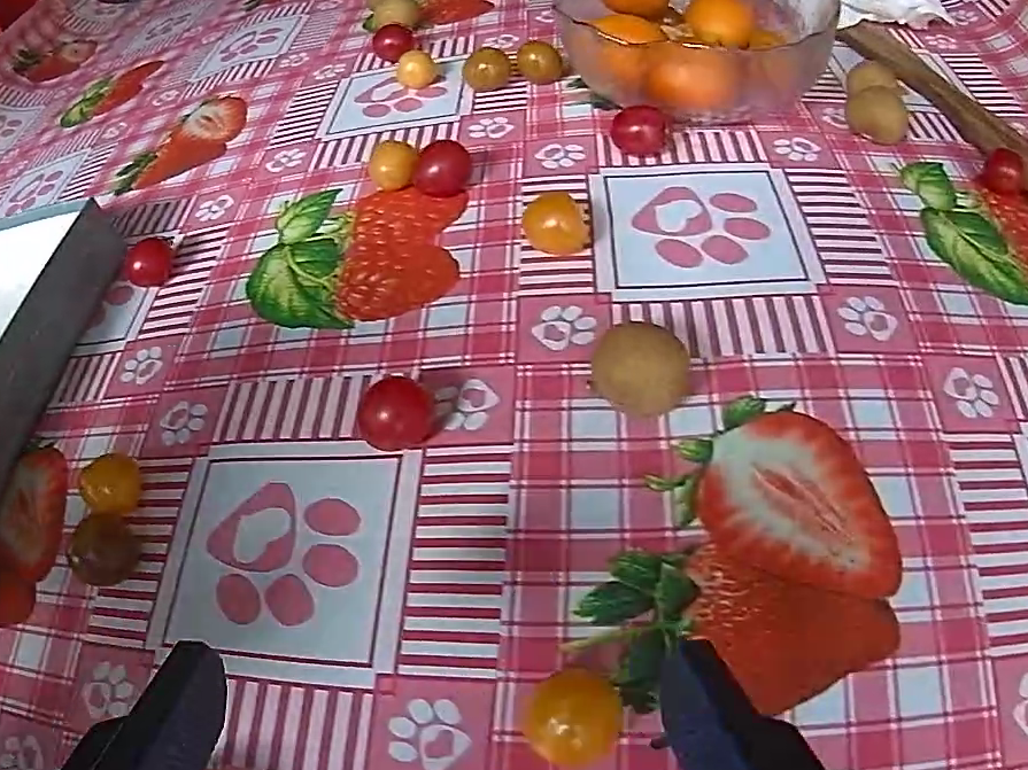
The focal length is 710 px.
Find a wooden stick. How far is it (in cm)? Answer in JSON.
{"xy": [992, 134], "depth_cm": 20.5}
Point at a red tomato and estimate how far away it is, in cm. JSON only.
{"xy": [396, 410], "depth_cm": 18.8}
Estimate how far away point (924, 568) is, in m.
0.14
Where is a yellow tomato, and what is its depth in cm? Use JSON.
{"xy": [571, 716], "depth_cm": 13.6}
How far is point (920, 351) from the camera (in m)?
0.17
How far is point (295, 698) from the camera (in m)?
0.17
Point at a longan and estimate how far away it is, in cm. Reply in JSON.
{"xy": [640, 366], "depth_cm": 17.1}
